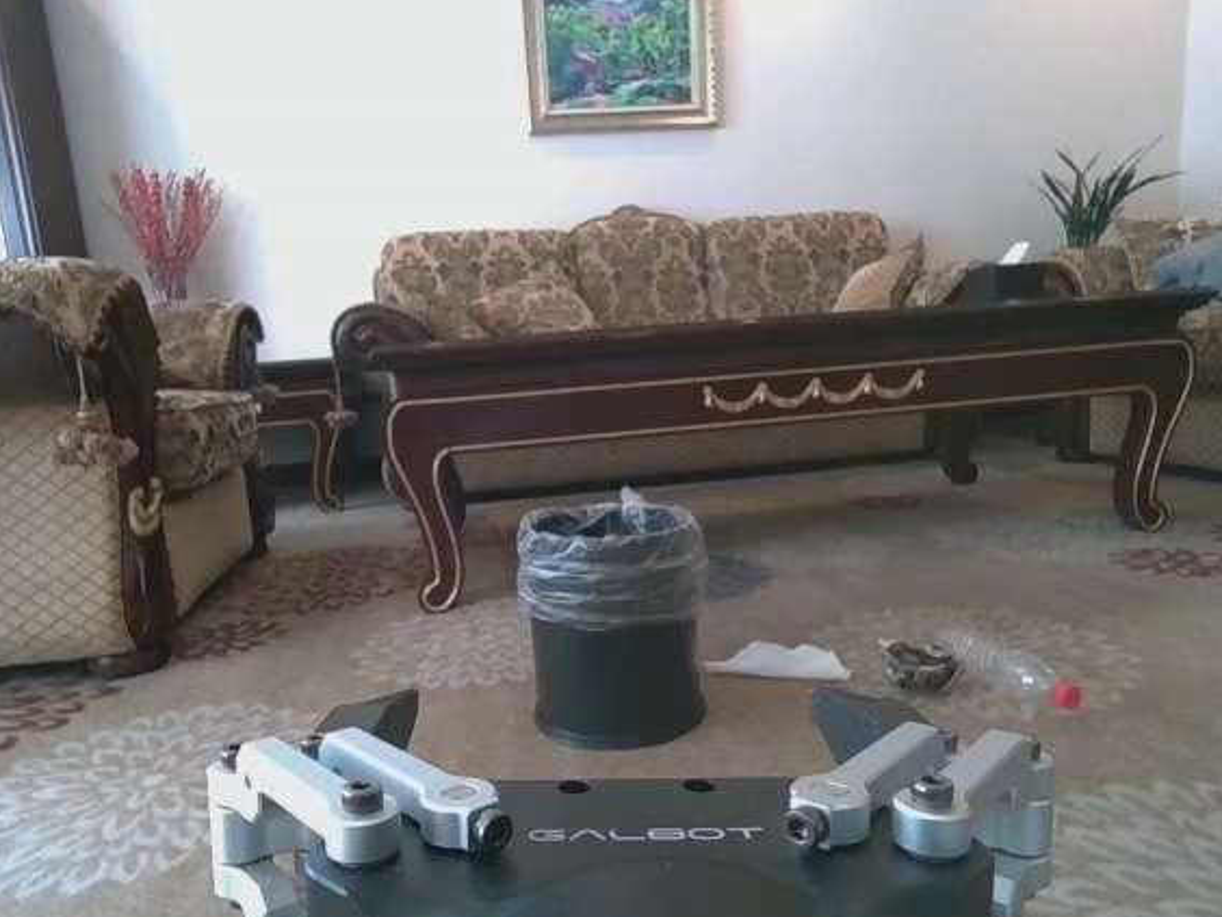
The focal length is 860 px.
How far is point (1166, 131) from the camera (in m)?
3.82
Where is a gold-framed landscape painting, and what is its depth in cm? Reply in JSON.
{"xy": [620, 50], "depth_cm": 345.9}
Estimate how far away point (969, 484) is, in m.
2.49
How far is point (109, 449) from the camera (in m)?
1.21
